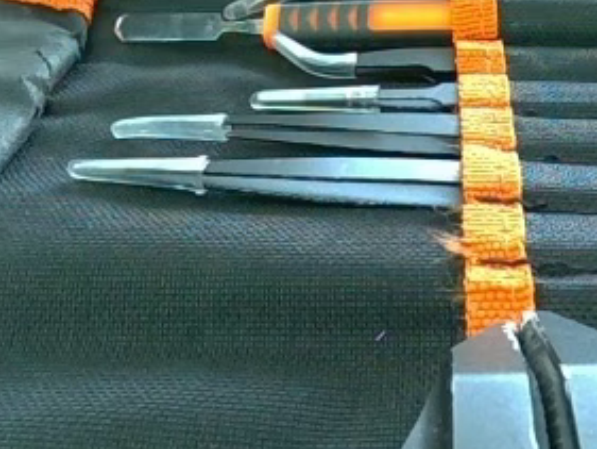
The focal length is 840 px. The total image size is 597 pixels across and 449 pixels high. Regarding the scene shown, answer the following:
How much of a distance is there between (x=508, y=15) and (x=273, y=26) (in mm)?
54

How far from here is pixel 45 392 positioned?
0.126m

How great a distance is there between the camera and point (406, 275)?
0.427 ft

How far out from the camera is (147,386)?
0.124 m

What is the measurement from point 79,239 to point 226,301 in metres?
0.029

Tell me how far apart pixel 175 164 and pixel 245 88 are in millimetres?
32

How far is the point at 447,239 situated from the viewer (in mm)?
136

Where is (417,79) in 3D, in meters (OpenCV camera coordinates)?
(0.026, -0.031, 0.183)

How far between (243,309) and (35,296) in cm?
3.3

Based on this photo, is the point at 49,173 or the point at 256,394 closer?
the point at 256,394

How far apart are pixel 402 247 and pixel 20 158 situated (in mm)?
81

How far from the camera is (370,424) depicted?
11.5 cm

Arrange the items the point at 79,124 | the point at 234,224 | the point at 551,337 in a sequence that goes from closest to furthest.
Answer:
the point at 551,337
the point at 234,224
the point at 79,124

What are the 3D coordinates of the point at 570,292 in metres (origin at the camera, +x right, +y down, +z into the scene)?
(0.041, 0.010, 0.122)

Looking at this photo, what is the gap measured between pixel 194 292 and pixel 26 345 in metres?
0.026

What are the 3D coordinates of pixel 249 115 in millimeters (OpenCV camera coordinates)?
(-9, -22, 174)

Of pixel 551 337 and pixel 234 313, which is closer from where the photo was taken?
pixel 551 337

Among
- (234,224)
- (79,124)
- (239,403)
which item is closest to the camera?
(239,403)

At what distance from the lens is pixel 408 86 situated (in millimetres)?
183

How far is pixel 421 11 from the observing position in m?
0.192

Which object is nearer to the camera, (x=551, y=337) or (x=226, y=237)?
(x=551, y=337)

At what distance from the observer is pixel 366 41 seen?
0.190 meters

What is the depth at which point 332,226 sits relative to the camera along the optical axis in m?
0.143
